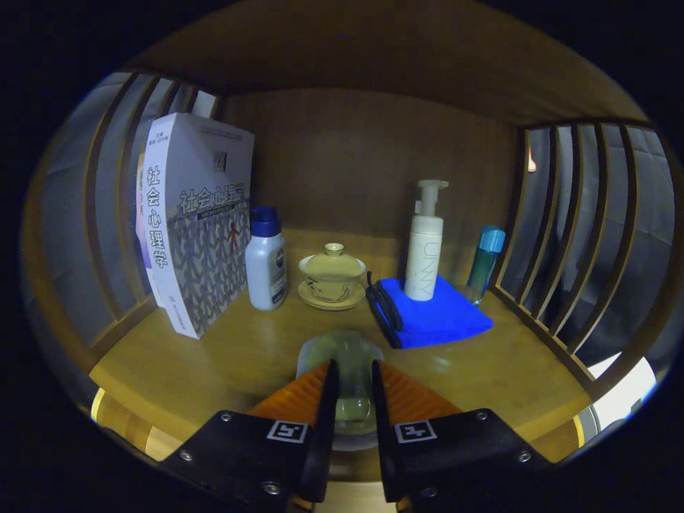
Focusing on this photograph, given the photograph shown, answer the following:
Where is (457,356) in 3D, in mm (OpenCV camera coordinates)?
(121, 121, 203)

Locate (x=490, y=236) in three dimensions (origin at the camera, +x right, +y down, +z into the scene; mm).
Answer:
(187, -32, 252)

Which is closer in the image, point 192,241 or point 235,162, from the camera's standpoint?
point 192,241

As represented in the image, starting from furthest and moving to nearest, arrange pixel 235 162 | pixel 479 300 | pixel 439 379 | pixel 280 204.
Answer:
pixel 280 204, pixel 479 300, pixel 235 162, pixel 439 379

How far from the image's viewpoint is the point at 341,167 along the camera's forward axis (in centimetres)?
32.1

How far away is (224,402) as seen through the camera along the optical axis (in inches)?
5.20

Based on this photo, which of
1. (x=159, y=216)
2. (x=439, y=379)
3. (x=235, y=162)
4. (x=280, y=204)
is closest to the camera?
(x=159, y=216)

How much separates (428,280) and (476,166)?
231 mm

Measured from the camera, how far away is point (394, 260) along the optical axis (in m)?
0.369

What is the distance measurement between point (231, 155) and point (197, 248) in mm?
126

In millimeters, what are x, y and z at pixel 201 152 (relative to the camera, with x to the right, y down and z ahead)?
(-132, -112, 167)

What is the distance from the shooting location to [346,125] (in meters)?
0.297

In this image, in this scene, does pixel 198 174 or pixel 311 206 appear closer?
pixel 198 174

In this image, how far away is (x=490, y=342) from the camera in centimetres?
22.1

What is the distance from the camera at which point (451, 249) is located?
36.1 centimetres

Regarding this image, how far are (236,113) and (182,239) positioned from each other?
28.3cm

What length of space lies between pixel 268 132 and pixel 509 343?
480 millimetres

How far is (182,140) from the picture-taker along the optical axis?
133 mm

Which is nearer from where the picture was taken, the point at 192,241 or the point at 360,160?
the point at 192,241

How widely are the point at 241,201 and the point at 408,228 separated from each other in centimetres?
24.7

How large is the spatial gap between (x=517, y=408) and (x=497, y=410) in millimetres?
24

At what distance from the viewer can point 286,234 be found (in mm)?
361

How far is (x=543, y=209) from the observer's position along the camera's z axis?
9.15 inches
